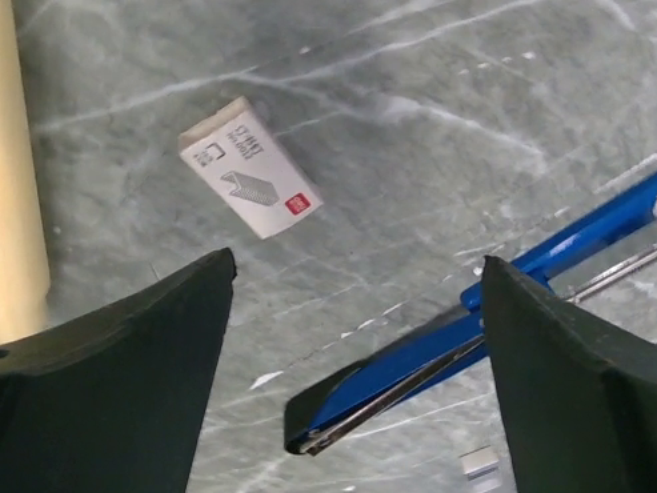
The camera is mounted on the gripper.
**How big is the small box at 235,153 along its longest side? I need it in cm. Leave out the unit.**
5.5

**Quick one: is the small box at 235,153 under 1 centimetre wide?**
No

**What's the range from the camera to the small box at 235,153? I need it in cm. Leave out the unit.**
19.5

**Measure the blue stapler at 327,411 to the small box at 235,153, straight line. I need it in cm. Leave out the unit.**
18.3

